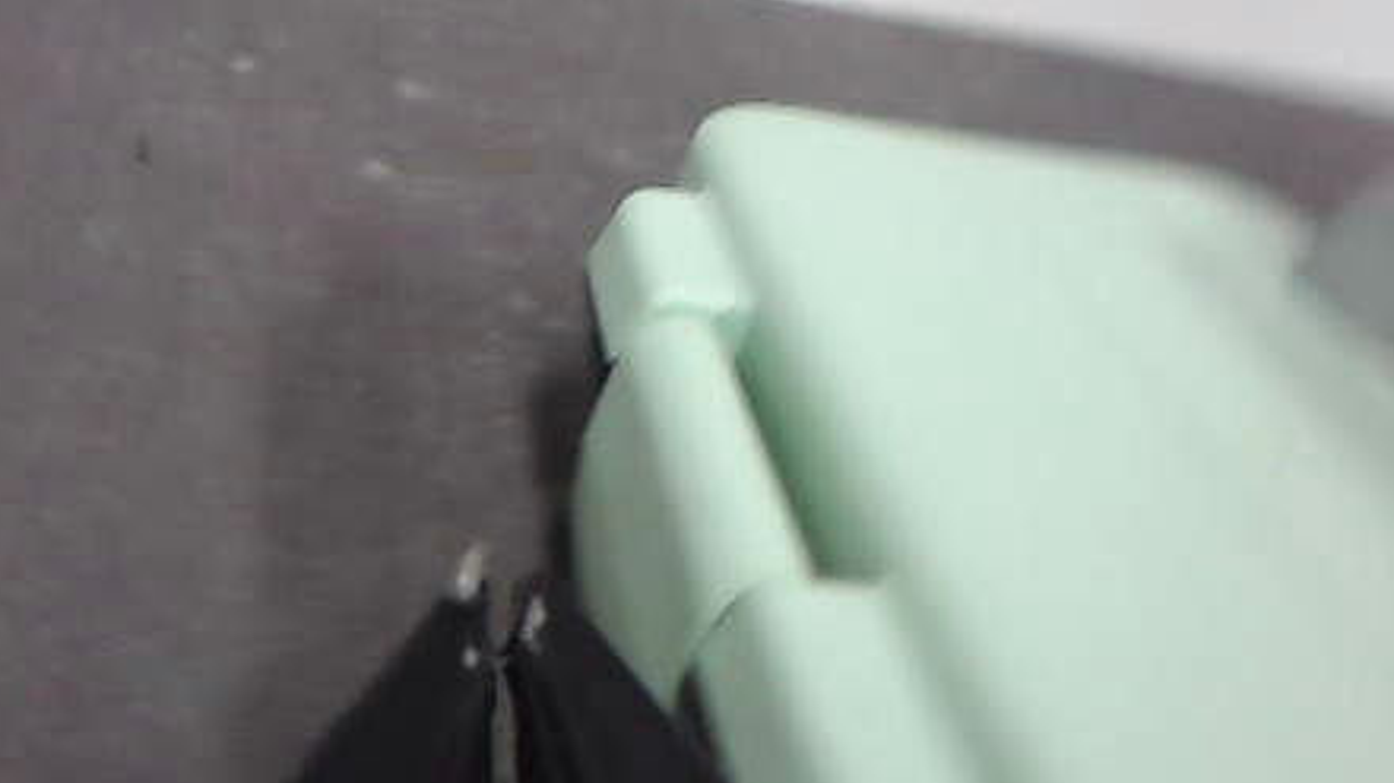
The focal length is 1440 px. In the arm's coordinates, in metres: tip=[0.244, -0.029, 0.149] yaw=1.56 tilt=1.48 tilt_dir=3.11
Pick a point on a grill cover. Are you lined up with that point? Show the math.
Grill cover: pixel (1050, 496)
Going straight down, the gripper lands: below the picture
Gap right in the picture ≈ 0.097 m
Gap up in the picture ≈ 0.097 m
Picture right, in the arm's axes = (cos(yaw), sin(yaw)) = (cos(1.56), sin(1.56)) = (0.011, 1.000)
Picture up, in the arm's axes = (-sin(yaw), cos(yaw)) = (-1.000, 0.011)
Move = gap right × picture right + gap up × picture up = 0.097 × (0.011, 1.000) + 0.097 × (-1.000, 0.011) = (-0.096, 0.098) m
New position = tip + move = (0.244, -0.029) + (-0.096, 0.098) = (0.148, 0.069) m
Distance to move = √((-0.096)² + 0.098²) = 0.137 m
Lined up (within 0.02 m)? 0.137 ≥ 0.02, so no
